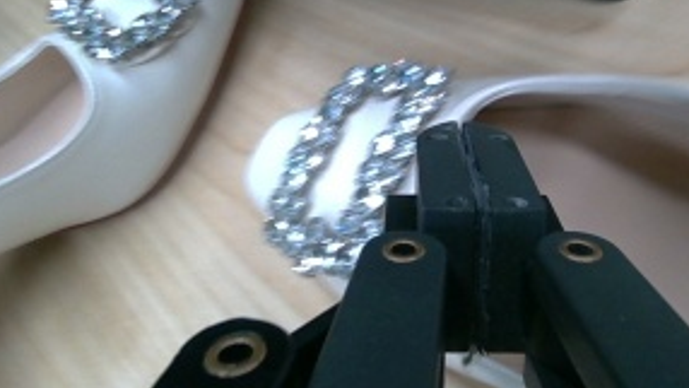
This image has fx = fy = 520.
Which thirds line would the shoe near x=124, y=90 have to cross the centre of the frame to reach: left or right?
right
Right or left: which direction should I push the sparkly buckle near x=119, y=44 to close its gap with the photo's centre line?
right
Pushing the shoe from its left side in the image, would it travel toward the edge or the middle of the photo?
the middle
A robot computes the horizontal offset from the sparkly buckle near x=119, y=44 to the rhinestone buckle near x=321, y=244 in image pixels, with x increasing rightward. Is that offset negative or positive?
positive
